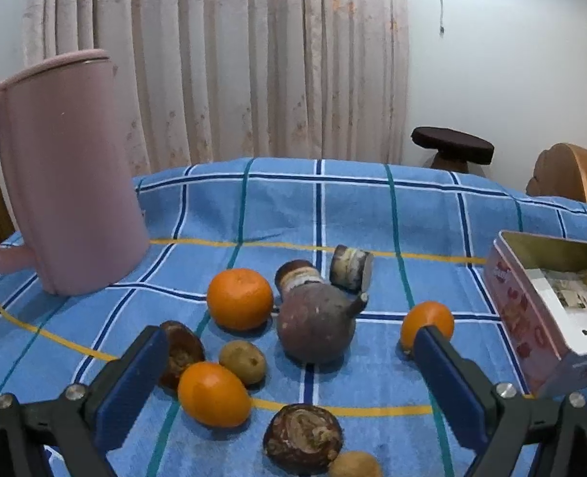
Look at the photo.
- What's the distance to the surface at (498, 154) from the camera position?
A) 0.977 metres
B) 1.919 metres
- B
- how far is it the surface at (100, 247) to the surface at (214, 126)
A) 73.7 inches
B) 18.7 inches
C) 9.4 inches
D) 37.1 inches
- D
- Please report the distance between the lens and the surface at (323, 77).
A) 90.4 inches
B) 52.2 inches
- B
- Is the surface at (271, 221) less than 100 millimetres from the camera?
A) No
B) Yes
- A
